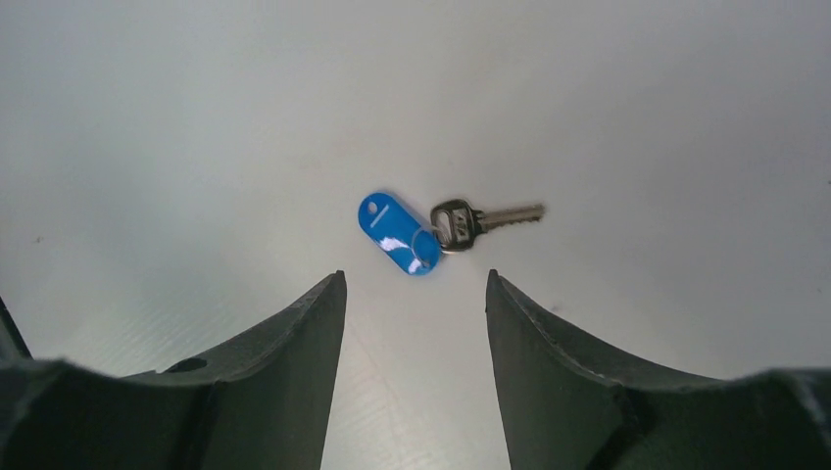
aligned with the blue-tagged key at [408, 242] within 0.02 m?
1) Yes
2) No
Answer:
2
